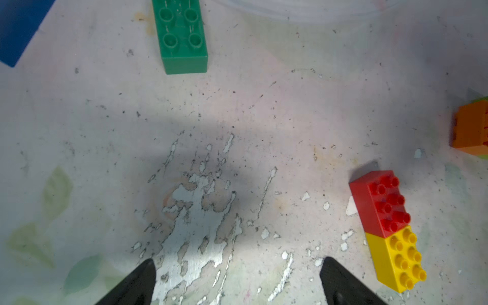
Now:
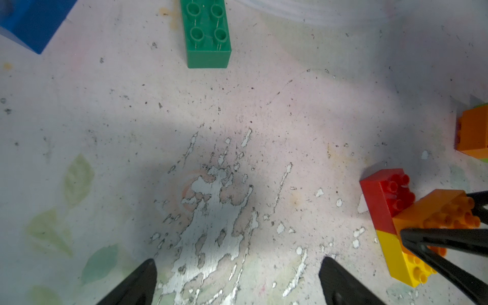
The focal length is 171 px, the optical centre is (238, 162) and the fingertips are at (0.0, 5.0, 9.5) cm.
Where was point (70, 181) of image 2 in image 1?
[49, 193]
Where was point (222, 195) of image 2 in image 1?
[204, 202]
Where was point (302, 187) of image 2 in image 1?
[287, 192]
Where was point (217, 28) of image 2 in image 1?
[191, 33]
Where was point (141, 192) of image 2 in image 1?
[121, 202]
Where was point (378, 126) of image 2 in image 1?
[368, 125]
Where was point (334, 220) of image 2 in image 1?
[321, 224]
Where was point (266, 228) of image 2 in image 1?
[250, 233]
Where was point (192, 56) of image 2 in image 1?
[168, 63]
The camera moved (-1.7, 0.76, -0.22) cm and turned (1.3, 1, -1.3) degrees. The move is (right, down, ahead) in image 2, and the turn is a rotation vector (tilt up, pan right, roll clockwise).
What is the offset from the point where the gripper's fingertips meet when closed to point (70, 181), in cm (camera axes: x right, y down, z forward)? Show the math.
Match in image 1: (49, 193)
Lens distortion: small
With the camera's turn undone = (49, 193) rotated by (-1.3, -1, 1.3) degrees = (41, 193)
Parallax in x = 41 - 70 = -29 px
Pixels from centre = 41 - 238 = -197 px
Depth = (focal length * move right - pixels from centre * move ahead) / parallax = (171 * (-1.7) - (-197) * (-0.22)) / (-29) = (-290.7 - 43.34) / (-29) = -334.04 / (-29) = 11.5 cm
Right of the camera ≈ -11.3 cm
Down from the camera ≈ 1.1 cm
Offset = (right, down, depth) - fingertips = (-11.3, 1.1, 11.5) - (0.0, 5.0, 9.5) = (-11.3, -3.9, 2.0) cm
Between the fingers? no
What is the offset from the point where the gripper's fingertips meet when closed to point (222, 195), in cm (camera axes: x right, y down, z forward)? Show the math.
Match in image 1: (204, 202)
Lens distortion: small
With the camera's turn undone = (204, 202) rotated by (-1.3, -1, 1.3) degrees = (200, 205)
Parallax in x = 200 - 222 = -22 px
Pixels from centre = 200 - 238 = -38 px
Depth = (focal length * move right - pixels from centre * move ahead) / parallax = (171 * (-1.7) - (-38) * (-0.22)) / (-22) = (-290.7 - 8.36) / (-22) = -299.06 / (-22) = 13.6 cm
Right of the camera ≈ -1.3 cm
Down from the camera ≈ 2.4 cm
Offset = (right, down, depth) - fingertips = (-1.3, 2.4, 13.6) - (0.0, 5.0, 9.5) = (-1.3, -2.6, 4.1) cm
Between the fingers? no
